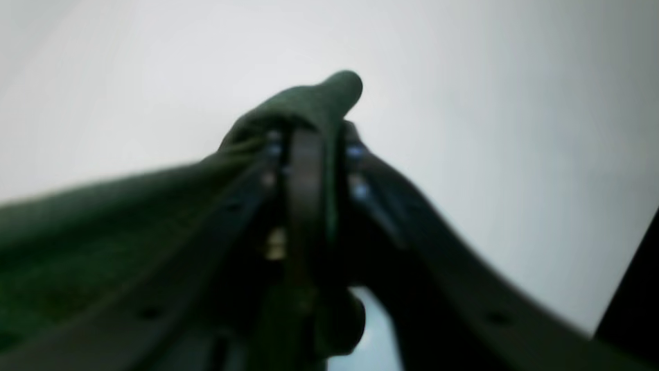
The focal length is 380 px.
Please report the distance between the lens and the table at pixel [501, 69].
0.283 meters

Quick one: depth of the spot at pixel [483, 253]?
0.247 meters

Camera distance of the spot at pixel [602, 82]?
0.299 meters

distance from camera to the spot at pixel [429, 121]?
0.262 meters

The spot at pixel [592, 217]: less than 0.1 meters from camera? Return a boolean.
False

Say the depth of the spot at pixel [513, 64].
0.287 meters

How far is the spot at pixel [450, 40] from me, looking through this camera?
0.280 meters

